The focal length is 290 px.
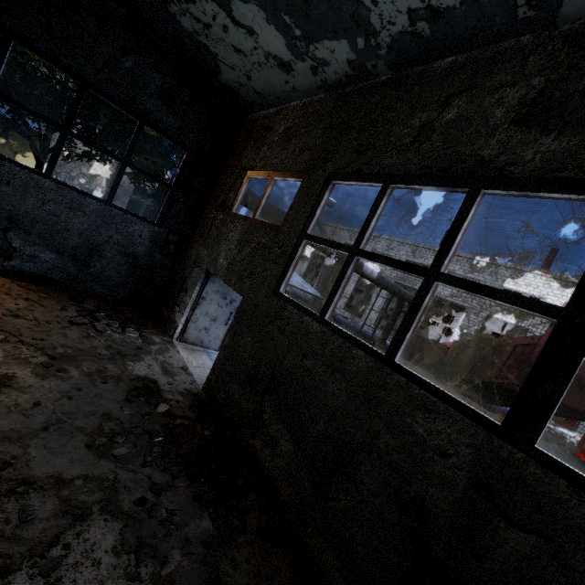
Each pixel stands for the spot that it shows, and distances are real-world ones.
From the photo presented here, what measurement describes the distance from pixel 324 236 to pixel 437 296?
18.4 m

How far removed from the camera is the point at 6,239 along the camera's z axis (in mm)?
6891

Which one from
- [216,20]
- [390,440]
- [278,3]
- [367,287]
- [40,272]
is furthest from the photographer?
[367,287]

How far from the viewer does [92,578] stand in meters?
2.55

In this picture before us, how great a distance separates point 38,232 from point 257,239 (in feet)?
18.0

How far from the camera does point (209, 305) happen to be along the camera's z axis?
27.3ft

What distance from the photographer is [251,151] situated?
8078 mm

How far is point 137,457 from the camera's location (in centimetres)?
394

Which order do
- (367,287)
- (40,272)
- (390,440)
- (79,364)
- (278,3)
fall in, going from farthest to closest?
(367,287) > (40,272) > (79,364) > (278,3) > (390,440)

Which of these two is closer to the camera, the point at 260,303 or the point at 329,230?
the point at 260,303

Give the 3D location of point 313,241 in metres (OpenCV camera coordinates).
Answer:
(0.38, -0.90, 5.20)

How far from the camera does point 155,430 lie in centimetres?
447

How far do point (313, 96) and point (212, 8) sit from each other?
2426mm

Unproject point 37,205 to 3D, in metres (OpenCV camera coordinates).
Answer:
(-6.11, -2.09, 6.99)

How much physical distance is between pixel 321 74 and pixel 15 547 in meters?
7.85

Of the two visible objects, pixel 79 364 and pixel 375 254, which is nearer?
pixel 375 254

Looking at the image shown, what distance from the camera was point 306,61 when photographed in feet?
18.5

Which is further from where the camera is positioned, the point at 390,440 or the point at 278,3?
the point at 278,3

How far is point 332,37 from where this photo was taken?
4.83 metres

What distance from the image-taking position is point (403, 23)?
405 cm

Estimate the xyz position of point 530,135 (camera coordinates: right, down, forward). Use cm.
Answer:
(256, -169, 315)

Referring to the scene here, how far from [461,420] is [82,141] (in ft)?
30.8

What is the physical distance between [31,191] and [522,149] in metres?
9.40
